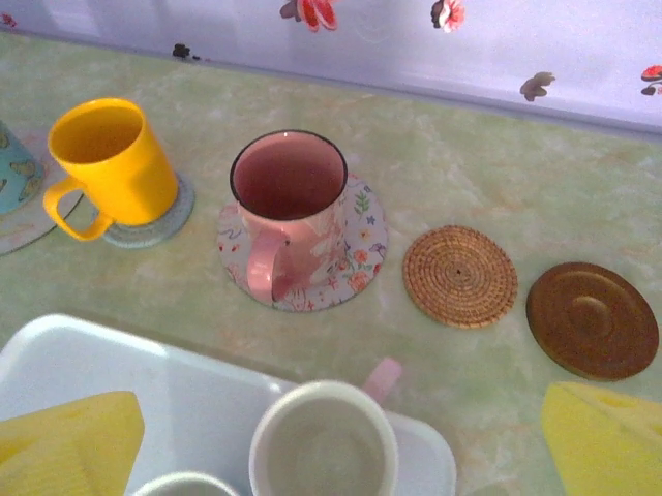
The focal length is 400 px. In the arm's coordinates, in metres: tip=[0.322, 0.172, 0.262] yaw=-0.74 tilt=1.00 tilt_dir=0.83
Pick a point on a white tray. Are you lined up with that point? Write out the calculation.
White tray: pixel (203, 405)
Going straight down, the gripper lands at: (344, 472)
Gap right in the picture ≈ -0.113 m
Gap up in the picture ≈ 0.050 m
Picture right, in the arm's axes = (cos(yaw), sin(yaw)) = (cos(-0.74), sin(-0.74)) = (0.738, -0.674)
Picture up, in the arm's axes = (-sin(yaw), cos(yaw)) = (0.674, 0.738)
Move = gap right × picture right + gap up × picture up = -0.113 × (0.738, -0.674) + 0.050 × (0.674, 0.738) = (-0.050, 0.113) m
New position = tip + move = (0.322, 0.172) + (-0.050, 0.113) = (0.272, 0.285) m
Distance to move = √((-0.050)² + 0.113²) = 0.124 m
Lined up (within 0.02 m)? 0.124 ≥ 0.02, so no
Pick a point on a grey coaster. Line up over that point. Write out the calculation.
Grey coaster: pixel (125, 237)
Going straight down, the gripper lands at: (344, 472)
Gap right in the picture ≈ -0.214 m
Gap up in the picture ≈ 0.211 m
Picture right, in the arm's axes = (cos(yaw), sin(yaw)) = (cos(-0.74), sin(-0.74)) = (0.738, -0.674)
Picture up, in the arm's axes = (-sin(yaw), cos(yaw)) = (0.674, 0.738)
Move = gap right × picture right + gap up × picture up = -0.214 × (0.738, -0.674) + 0.211 × (0.674, 0.738) = (-0.016, 0.300) m
New position = tip + move = (0.322, 0.172) + (-0.016, 0.300) = (0.306, 0.472) m
Distance to move = √((-0.016)² + 0.300²) = 0.300 m
Lined up before the move (within 0.02 m)? 0.300 ≥ 0.02, so no
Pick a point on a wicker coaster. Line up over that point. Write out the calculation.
Wicker coaster: pixel (460, 278)
Going straight down, the gripper lands at: (344, 472)
Gap right in the picture ≈ 0.115 m
Gap up in the picture ≈ 0.160 m
Picture right, in the arm's axes = (cos(yaw), sin(yaw)) = (cos(-0.74), sin(-0.74)) = (0.738, -0.674)
Picture up, in the arm's axes = (-sin(yaw), cos(yaw)) = (0.674, 0.738)
Move = gap right × picture right + gap up × picture up = 0.115 × (0.738, -0.674) + 0.160 × (0.674, 0.738) = (0.193, 0.041) m
New position = tip + move = (0.322, 0.172) + (0.193, 0.041) = (0.515, 0.213) m
Distance to move = √(0.193² + 0.041²) = 0.197 m
Lined up before the move (within 0.02 m)? 0.197 ≥ 0.02, so no
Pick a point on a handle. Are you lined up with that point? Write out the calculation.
Handle: pixel (270, 242)
Going straight down, the gripper lands at: (344, 472)
Gap right in the picture ≈ -0.046 m
Gap up in the picture ≈ 0.134 m
Picture right, in the arm's axes = (cos(yaw), sin(yaw)) = (cos(-0.74), sin(-0.74)) = (0.738, -0.674)
Picture up, in the arm's axes = (-sin(yaw), cos(yaw)) = (0.674, 0.738)
Move = gap right × picture right + gap up × picture up = -0.046 × (0.738, -0.674) + 0.134 × (0.674, 0.738) = (0.056, 0.130) m
New position = tip + move = (0.322, 0.172) + (0.056, 0.130) = (0.378, 0.302) m
Distance to move = √(0.056² + 0.130²) = 0.142 m
Lined up (within 0.02 m)? 0.142 ≥ 0.02, so no
